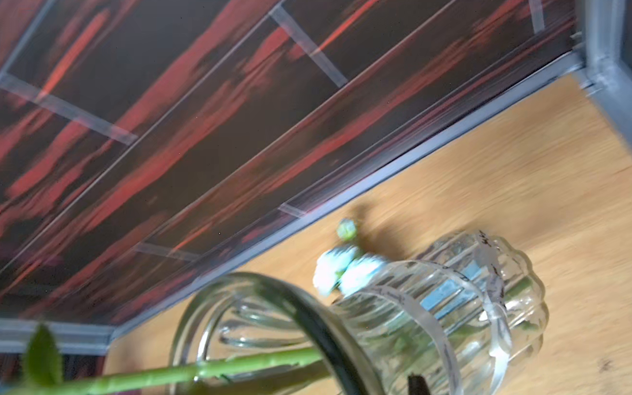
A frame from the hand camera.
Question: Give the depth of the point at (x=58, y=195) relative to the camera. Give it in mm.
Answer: 499 mm.

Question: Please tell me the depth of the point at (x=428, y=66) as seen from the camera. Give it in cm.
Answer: 37.7 cm.

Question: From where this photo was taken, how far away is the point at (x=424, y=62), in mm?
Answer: 374 mm.

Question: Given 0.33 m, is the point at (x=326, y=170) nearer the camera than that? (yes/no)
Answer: No.

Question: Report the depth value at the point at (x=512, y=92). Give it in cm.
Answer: 40.3 cm.

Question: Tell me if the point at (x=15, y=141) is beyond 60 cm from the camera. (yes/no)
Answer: No.

